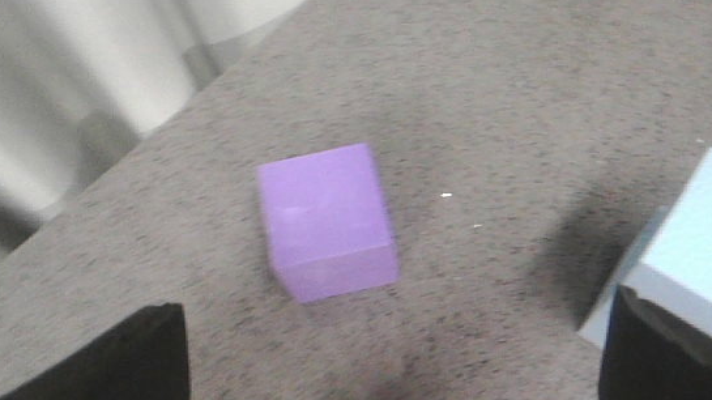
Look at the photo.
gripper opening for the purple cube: 6 centimetres.
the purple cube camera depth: 32 centimetres.
